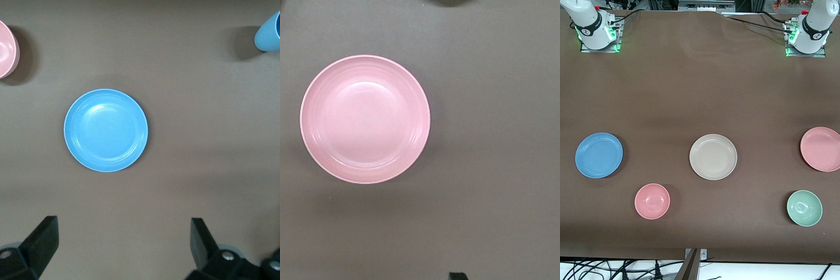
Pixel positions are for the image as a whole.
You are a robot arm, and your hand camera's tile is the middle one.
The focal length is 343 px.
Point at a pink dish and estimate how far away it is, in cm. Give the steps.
Location: (365, 119)
Edges: (319, 165), (410, 73)
Apparent size = sqrt((410 - 319)**2 + (165 - 73)**2) = 129 px
True size ~ 19.8 cm
Distance = focal length * true size / apparent size = 343 * 19.8 / 129 = 52.6 cm
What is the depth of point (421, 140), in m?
0.528
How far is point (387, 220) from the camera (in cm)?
58.1
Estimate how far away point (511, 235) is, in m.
0.585
